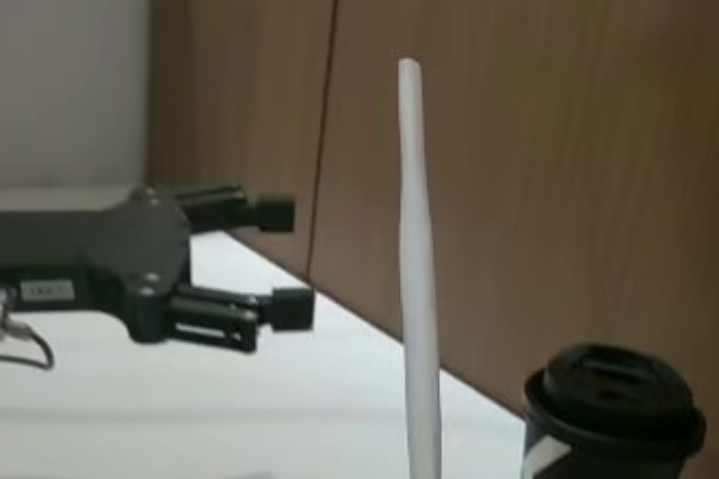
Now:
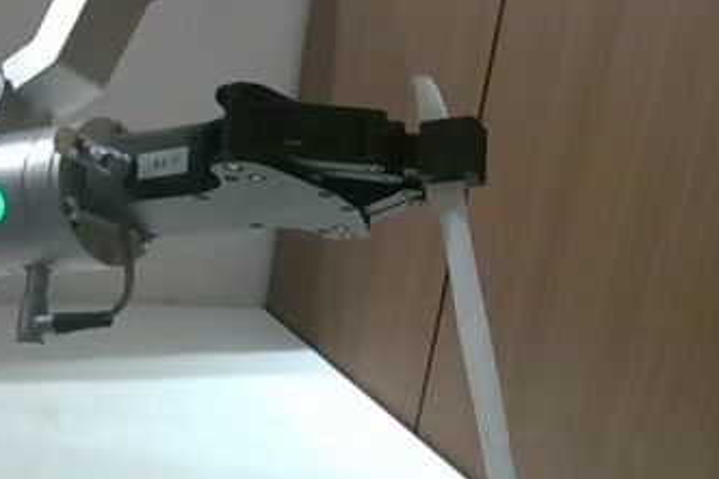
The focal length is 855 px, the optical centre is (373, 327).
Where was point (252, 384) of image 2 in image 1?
hidden
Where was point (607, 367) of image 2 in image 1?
[480, 186]
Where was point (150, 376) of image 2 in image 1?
hidden
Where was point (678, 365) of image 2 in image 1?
[546, 172]
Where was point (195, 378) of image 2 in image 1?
hidden
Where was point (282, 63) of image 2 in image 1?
out of view
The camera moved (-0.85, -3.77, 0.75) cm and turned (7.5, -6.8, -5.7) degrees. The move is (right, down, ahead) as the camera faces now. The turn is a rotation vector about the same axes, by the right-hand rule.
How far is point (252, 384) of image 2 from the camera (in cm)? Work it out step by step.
Match in image 1: hidden, so can't triangulate
Depth by eye ≈ 84.6 cm
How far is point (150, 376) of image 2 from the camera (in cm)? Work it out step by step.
Match in image 1: hidden, so can't triangulate
Depth by eye ≈ 82.4 cm
